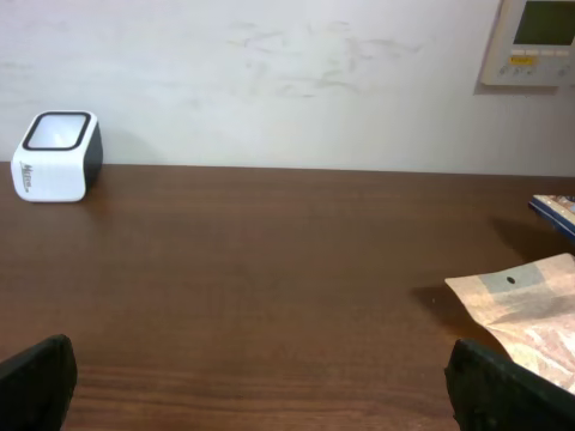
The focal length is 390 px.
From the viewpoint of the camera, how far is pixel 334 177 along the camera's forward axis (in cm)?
61.4

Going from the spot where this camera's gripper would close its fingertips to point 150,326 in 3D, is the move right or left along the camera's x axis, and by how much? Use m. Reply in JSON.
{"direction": "left", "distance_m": 0.110}

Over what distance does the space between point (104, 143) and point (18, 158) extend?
15.0 cm

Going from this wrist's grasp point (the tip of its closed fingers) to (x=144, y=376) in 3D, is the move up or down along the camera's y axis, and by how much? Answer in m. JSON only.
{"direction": "down", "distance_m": 0.085}

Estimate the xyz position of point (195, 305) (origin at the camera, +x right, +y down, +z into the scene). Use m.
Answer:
(-0.083, 0.082, 0.346)

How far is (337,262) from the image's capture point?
0.418m

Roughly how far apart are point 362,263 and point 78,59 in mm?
484

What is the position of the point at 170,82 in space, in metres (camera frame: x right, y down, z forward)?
(-0.173, -0.197, 0.562)

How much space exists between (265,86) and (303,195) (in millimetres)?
174

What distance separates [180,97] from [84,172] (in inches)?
7.18

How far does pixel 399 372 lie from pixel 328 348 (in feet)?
0.181

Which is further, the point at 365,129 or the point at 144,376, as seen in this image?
the point at 365,129

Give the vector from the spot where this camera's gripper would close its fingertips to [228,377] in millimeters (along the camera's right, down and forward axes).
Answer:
(-37, 85, 190)

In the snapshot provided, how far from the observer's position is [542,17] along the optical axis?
54.3 cm

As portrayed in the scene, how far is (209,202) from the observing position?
515 millimetres

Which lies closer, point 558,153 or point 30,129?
point 30,129

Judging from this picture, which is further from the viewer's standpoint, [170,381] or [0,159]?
[0,159]

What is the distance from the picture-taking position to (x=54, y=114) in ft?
1.740

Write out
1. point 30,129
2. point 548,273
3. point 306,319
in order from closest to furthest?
point 306,319, point 548,273, point 30,129

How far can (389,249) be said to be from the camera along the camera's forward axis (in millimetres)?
447

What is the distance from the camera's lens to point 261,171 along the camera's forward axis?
0.618 metres

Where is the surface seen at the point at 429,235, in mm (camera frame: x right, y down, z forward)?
(169, 24, 479)

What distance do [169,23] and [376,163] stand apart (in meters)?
0.378

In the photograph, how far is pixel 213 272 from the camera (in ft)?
1.283

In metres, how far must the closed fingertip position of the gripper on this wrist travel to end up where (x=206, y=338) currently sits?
0.238

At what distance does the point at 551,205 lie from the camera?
42.8 cm

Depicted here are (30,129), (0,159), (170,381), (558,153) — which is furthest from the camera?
(558,153)
